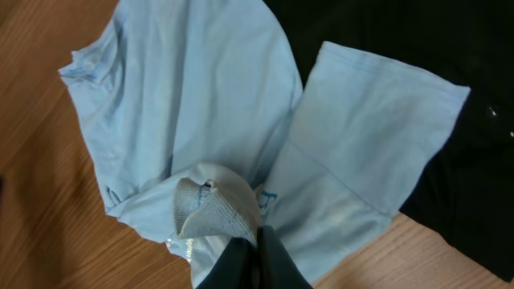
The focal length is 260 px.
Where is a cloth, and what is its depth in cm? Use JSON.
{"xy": [379, 108], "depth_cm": 29.4}
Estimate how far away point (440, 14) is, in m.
0.270
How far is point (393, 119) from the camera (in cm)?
29.1
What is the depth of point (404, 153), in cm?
29.2
